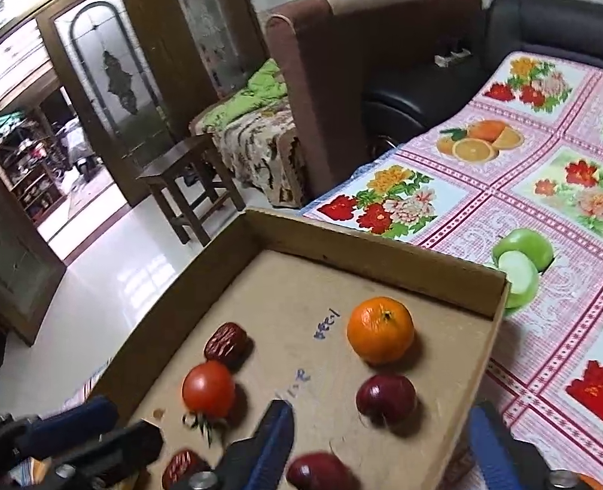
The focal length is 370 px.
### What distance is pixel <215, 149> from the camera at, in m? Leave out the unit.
1.824

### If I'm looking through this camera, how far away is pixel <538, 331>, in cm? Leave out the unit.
17.4

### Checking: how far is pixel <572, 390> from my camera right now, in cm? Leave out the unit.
14.1

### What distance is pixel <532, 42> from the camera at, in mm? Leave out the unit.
1033

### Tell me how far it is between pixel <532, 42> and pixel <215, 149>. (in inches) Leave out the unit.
59.3

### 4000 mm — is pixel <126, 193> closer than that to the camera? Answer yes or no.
Yes

